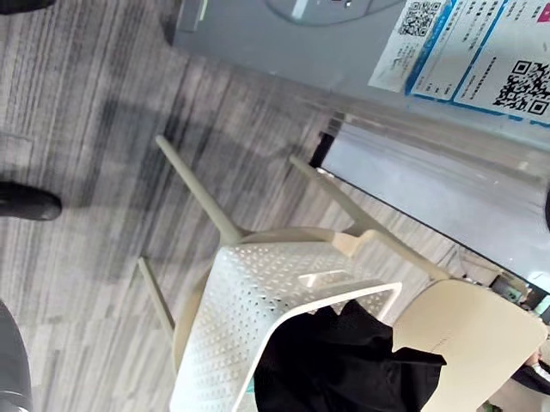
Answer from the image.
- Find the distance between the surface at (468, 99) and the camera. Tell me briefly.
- The surface at (468, 99) sits about 0.179 m away.
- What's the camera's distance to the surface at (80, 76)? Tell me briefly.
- It's about 0.553 m away.
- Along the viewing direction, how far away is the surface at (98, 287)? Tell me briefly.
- About 0.756 m.
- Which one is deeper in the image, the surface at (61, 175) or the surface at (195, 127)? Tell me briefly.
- That's the surface at (195, 127).
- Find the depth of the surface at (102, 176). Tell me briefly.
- Approximately 0.646 m.
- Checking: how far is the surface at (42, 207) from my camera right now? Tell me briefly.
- 0.590 m.
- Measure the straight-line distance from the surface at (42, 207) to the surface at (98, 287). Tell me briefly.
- Around 0.283 m.
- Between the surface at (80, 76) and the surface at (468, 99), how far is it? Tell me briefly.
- I'd say 0.703 m.
